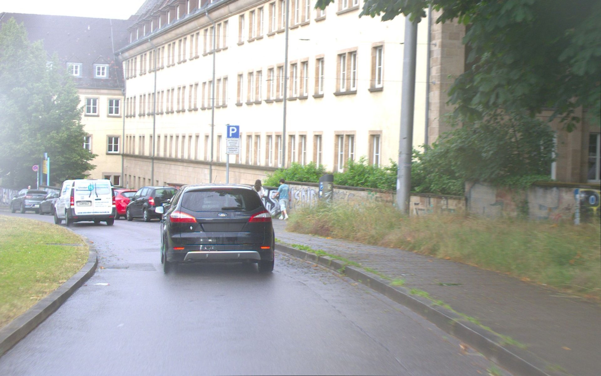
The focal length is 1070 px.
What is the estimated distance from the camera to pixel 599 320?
10522 millimetres

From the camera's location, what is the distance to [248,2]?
67916 mm

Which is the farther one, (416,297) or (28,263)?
(28,263)

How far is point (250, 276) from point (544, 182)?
1697 cm

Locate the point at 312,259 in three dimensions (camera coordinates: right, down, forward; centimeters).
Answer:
(28, 146, 2083)

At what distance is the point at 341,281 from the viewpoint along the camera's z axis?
1638 cm

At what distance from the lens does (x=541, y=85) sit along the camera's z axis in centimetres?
1991

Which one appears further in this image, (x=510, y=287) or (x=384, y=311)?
(x=510, y=287)

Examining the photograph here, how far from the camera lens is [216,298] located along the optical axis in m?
13.9

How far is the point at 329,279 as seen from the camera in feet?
55.0

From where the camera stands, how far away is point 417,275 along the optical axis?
15451 millimetres

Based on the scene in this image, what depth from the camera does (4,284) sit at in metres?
14.2

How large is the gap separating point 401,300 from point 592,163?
32.0 meters

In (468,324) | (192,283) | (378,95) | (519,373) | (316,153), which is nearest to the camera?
(519,373)

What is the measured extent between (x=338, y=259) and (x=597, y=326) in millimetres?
8692

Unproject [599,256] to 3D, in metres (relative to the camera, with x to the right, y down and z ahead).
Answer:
(3.81, 0.91, 13.57)

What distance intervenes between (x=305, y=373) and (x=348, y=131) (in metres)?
43.0

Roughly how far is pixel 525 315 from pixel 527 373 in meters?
2.93

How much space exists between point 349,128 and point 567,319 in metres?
40.8

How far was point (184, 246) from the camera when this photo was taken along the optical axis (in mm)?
16372

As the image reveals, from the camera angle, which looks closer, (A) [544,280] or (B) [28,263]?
(A) [544,280]

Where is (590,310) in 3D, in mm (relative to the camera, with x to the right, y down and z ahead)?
(3128, 1336, 11476)

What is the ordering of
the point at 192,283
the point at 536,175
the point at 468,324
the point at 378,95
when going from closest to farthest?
the point at 468,324 < the point at 192,283 < the point at 536,175 < the point at 378,95
